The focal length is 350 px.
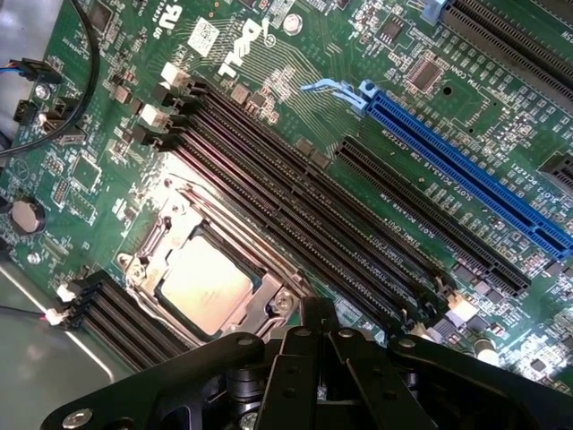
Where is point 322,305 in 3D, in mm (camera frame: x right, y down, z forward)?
(15, 35, 144)

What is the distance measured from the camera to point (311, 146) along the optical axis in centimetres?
15.2

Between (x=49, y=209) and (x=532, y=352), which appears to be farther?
(x=49, y=209)

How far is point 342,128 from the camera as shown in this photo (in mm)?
147

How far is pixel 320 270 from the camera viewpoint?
15.9 cm

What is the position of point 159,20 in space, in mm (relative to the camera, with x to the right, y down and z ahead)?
(-58, -91, 160)

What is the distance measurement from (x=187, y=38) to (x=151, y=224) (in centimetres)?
9.3

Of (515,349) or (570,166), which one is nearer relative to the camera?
(570,166)

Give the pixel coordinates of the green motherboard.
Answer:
(295, 81)

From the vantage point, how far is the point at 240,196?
0.536ft

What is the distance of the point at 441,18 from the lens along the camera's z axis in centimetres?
12.4

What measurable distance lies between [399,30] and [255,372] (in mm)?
130

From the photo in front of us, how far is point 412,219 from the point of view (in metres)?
0.15

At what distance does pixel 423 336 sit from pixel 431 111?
3.44 inches

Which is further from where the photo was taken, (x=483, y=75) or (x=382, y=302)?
(x=382, y=302)

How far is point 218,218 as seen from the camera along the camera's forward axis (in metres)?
0.17

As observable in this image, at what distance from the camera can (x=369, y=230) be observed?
150mm

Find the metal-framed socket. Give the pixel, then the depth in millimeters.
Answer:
(148, 242), 184 millimeters

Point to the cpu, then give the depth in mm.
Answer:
(204,287), 176 mm

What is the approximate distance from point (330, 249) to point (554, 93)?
98 millimetres
